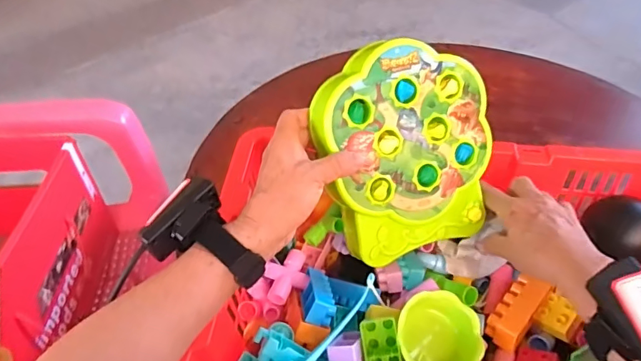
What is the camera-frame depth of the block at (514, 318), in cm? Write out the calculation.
Edge pixels: (535, 279), (495, 345)
Physical span across the view: about 7.0 cm
Span in the image = sqrt((535 - 495)^2 + (345 - 279)^2) = 77 px
Focal length: about 470 px
Depth = focal length * physical span / span in the image = 470 * 7.0 / 77 = 42.7 cm
